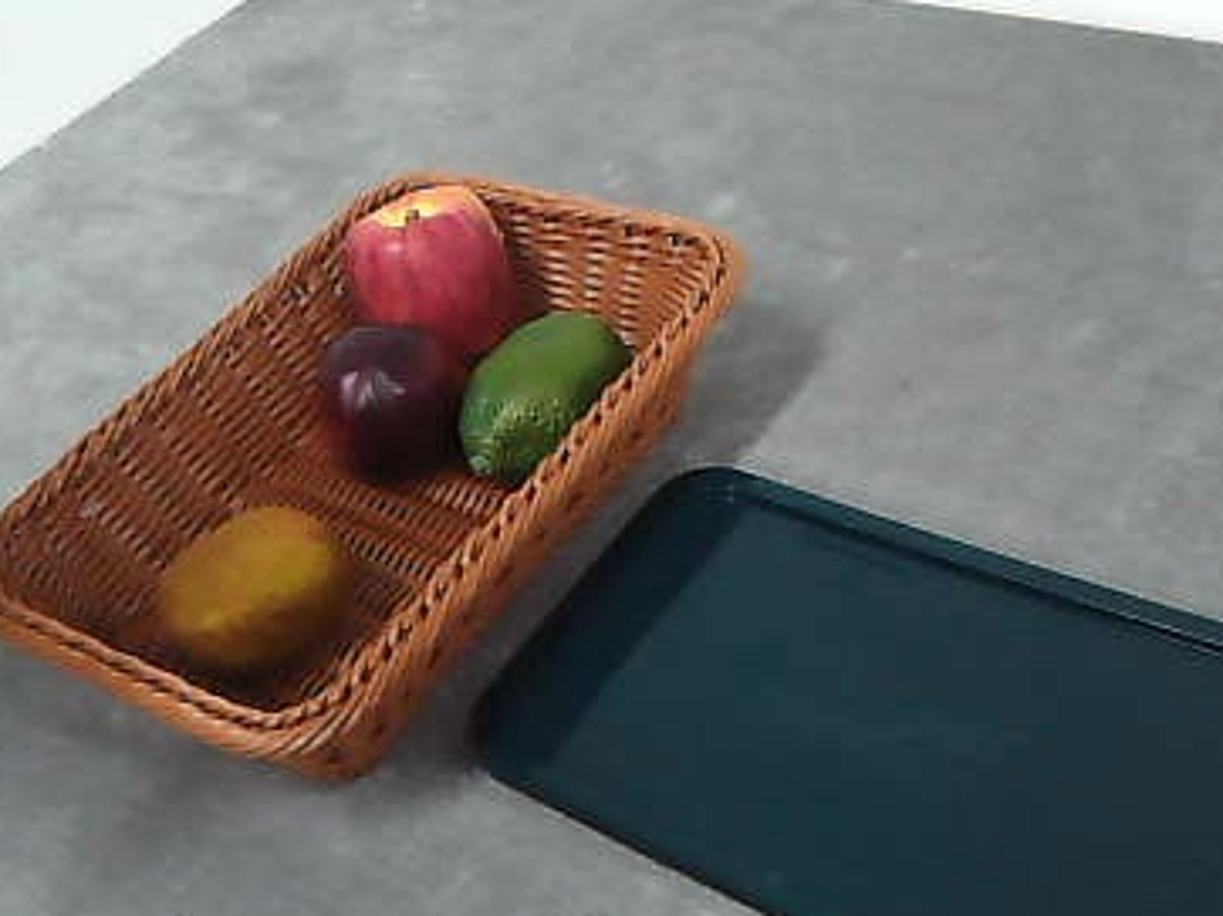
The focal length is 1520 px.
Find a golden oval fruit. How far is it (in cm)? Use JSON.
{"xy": [251, 589], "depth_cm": 53.6}
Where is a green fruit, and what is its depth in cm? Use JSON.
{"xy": [538, 390], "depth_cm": 57.1}
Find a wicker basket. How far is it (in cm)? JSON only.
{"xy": [109, 535], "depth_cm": 60.1}
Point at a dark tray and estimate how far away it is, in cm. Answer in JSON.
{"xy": [957, 772], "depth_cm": 48.6}
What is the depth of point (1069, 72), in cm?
75.1
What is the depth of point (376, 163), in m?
0.820
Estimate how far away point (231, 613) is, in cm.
53.4
